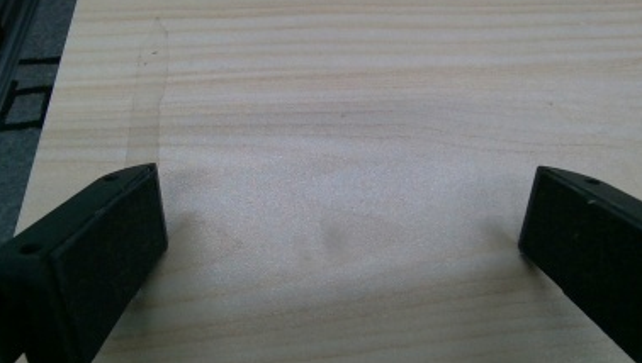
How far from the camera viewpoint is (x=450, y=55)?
5.21 inches

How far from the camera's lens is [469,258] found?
0.344ft

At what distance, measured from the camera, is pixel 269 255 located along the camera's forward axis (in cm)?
10.4

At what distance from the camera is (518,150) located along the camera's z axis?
0.391 feet

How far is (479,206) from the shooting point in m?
0.111

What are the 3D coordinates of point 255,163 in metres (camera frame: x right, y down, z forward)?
(-0.020, -0.006, 0.115)

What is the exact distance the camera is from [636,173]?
11.8cm

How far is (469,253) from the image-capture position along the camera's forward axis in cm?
10.5

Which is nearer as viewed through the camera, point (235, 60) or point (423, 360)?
point (423, 360)

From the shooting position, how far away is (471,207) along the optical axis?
0.364 feet

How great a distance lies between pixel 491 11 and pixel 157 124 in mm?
131

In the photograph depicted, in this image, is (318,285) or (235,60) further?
(235,60)

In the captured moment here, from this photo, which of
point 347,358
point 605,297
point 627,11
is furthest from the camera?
point 627,11

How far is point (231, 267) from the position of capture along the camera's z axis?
102mm

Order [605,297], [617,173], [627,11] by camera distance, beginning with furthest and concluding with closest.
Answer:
[627,11]
[617,173]
[605,297]

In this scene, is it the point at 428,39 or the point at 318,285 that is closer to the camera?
the point at 318,285

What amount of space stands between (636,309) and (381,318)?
5.4 cm

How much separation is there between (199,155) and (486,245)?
0.091 metres

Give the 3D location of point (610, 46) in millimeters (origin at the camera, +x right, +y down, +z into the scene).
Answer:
(110, -51, 139)

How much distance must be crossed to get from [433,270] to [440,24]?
0.300ft

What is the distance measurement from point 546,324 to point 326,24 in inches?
4.67

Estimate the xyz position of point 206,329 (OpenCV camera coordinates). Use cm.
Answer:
(-3.0, 3.9, 9.5)
